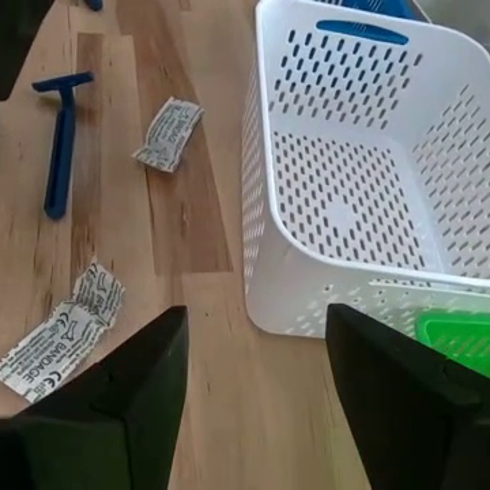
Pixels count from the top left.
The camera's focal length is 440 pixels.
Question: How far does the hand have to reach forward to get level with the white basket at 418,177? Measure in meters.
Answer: Around 0.22 meters forward.

